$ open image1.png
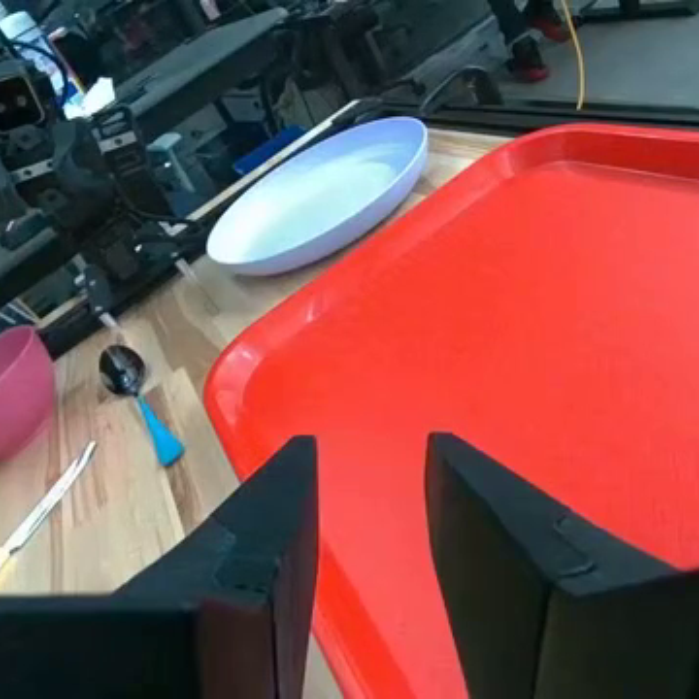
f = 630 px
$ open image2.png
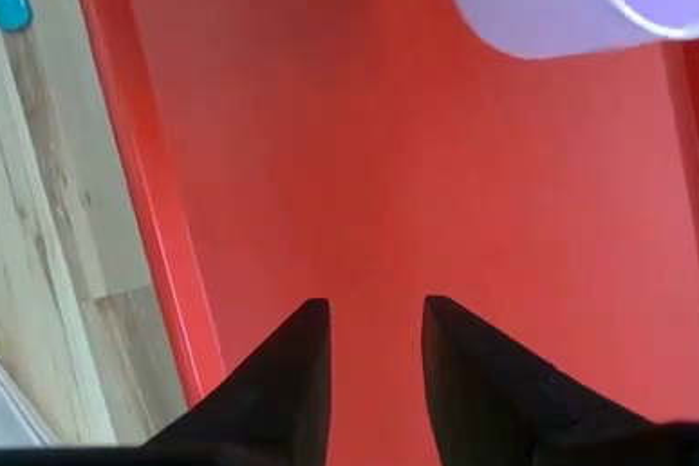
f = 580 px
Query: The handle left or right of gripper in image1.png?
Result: left
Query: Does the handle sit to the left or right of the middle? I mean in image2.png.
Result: left
